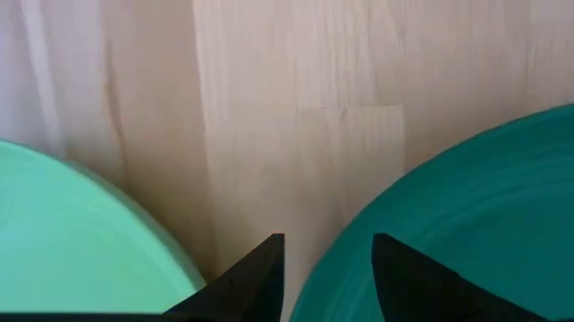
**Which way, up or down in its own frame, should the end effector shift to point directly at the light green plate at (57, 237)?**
down

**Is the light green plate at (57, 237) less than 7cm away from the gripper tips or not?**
no

